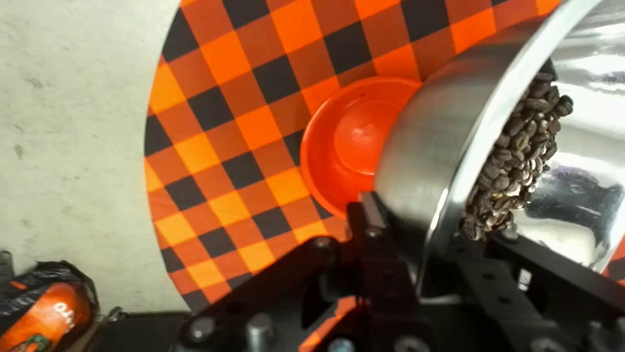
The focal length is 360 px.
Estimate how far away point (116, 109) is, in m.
1.254
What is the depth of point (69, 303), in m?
1.483
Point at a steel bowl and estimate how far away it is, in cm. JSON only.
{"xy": [442, 117], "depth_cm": 12.1}
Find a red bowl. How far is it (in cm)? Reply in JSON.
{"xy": [354, 142], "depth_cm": 40.9}
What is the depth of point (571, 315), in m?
0.100
